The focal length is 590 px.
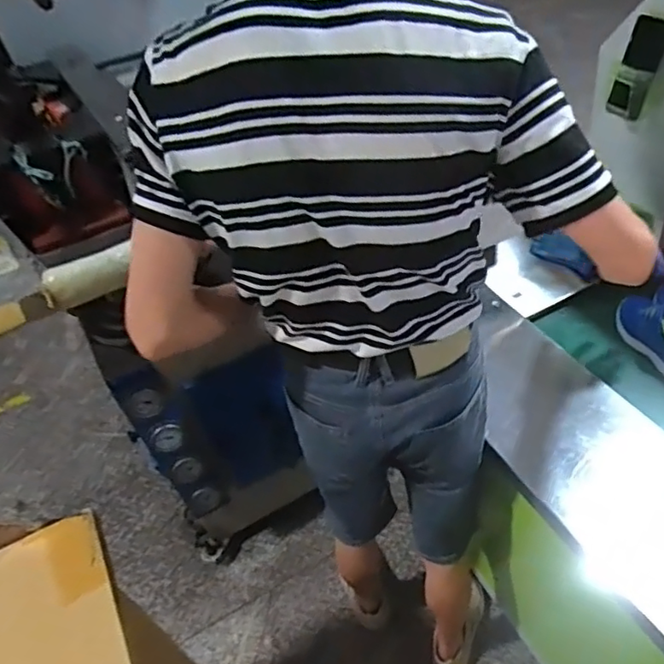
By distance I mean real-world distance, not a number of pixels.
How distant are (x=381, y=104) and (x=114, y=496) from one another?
1731 millimetres

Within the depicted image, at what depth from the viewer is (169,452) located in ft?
4.476

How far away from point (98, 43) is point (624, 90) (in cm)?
101.6

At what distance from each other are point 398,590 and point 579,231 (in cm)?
118.9

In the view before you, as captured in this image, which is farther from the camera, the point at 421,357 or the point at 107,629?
the point at 107,629

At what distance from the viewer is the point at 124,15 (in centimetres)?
135.9

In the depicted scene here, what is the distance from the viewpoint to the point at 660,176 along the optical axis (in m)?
1.142

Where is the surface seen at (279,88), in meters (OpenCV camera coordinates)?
(-0.040, -0.213, 0.572)

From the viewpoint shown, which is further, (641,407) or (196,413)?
(196,413)

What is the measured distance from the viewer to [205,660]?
1.471 m

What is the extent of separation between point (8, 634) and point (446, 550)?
0.676 meters

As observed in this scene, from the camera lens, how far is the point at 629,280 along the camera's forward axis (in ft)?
2.118

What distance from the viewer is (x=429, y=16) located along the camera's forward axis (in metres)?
0.564

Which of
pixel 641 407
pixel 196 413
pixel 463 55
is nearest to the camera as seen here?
pixel 463 55

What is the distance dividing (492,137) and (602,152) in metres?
0.766

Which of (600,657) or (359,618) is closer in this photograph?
(600,657)

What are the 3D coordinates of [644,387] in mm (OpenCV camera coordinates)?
(566, 99, 978)

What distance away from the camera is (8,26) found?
1.124m

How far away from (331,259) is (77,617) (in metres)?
0.614

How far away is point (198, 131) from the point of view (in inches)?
24.33

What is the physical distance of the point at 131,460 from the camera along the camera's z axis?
2.068 m

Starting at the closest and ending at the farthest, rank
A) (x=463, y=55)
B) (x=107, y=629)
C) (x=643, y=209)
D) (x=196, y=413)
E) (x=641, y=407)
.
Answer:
(x=463, y=55) → (x=107, y=629) → (x=641, y=407) → (x=643, y=209) → (x=196, y=413)

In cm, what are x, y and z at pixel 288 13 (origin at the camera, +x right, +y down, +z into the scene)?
(-3.1, -27.7, 57.5)
